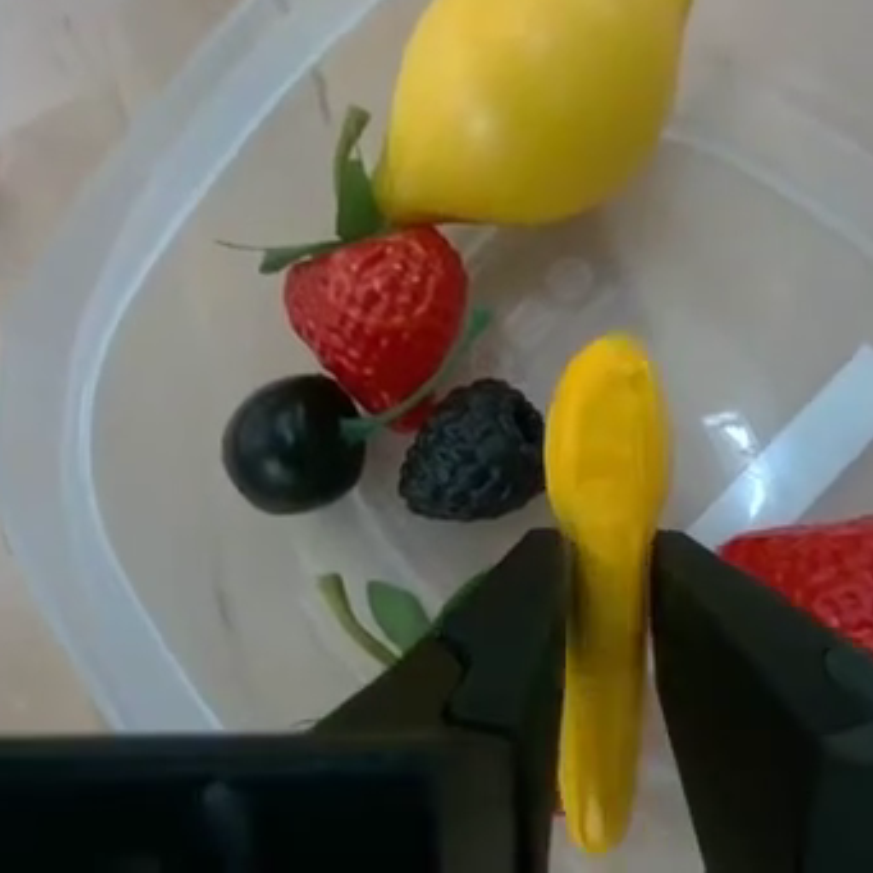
Should the end effector go left or right so it's aligned with the round dark berry at [469, 472]? Answer: Left
What distance lies between the yellow lemon at [538, 67] and the tips of the gripper? Answer: About 85 millimeters
Would the hand remain short of the round dark berry at [469, 472] following a 18 millimeters forward move along its axis? Write 1 for yes and 0 for no. Answer: 1
